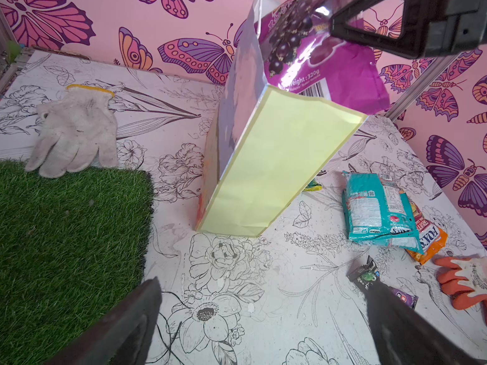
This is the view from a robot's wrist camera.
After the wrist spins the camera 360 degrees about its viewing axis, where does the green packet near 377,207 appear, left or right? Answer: Right
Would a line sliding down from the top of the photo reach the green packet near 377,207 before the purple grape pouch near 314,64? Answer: No
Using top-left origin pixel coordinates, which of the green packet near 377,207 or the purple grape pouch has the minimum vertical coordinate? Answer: The purple grape pouch
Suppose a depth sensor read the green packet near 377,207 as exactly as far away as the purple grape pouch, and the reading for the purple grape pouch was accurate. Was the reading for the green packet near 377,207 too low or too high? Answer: Too low
